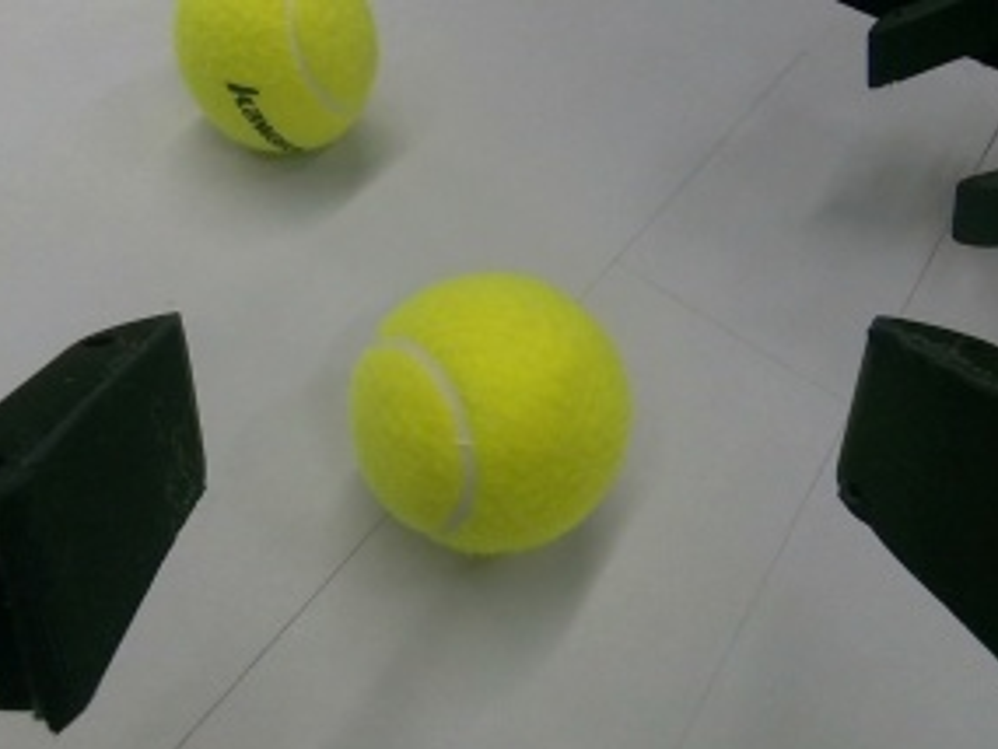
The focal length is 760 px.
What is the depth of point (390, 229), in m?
0.260
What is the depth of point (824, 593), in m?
0.209
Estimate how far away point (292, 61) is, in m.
0.229
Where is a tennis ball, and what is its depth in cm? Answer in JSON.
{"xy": [491, 407], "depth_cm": 15.4}
